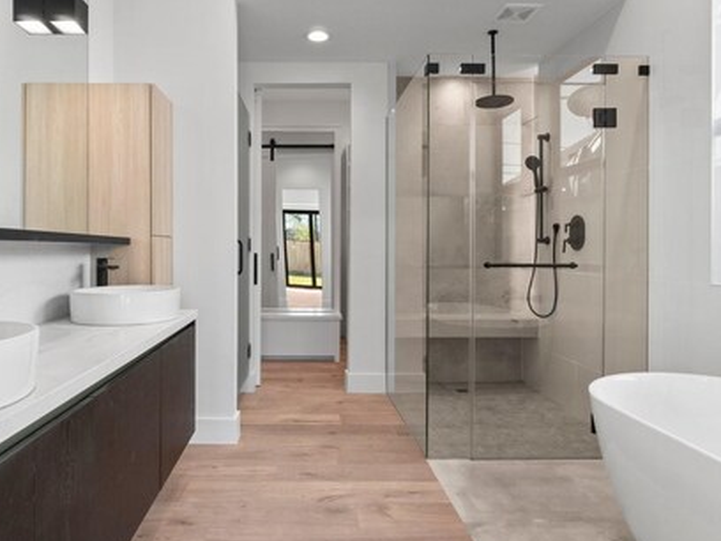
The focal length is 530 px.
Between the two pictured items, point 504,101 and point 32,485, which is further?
point 504,101

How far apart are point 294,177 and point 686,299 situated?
3.79 metres

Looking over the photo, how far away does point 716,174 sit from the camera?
2508 mm

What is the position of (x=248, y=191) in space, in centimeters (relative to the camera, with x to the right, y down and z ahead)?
(-84, -58, 383)

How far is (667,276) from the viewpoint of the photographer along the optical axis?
2.79m

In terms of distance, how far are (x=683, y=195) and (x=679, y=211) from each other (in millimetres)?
77

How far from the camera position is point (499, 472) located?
8.74 ft

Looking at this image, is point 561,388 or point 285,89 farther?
point 285,89

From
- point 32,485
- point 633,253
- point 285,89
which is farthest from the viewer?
point 285,89

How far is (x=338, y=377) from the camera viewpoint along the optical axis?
14.5ft

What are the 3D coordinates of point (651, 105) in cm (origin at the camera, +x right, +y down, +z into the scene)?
(150, -87, 290)

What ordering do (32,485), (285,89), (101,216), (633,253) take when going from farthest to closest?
(285,89) → (633,253) → (101,216) → (32,485)

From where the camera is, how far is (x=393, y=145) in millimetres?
3935

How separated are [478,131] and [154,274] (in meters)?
1.91

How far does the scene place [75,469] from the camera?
1.10 meters

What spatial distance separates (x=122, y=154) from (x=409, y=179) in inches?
69.6

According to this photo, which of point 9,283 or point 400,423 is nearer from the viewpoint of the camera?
point 9,283

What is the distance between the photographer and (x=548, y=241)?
10.5 ft

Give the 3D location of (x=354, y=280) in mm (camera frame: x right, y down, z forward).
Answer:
(-62, 72, 4026)

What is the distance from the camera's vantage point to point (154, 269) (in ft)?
8.57

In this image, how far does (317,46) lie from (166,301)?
234 cm

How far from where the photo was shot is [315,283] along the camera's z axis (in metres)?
5.35

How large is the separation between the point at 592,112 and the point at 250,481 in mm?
2658
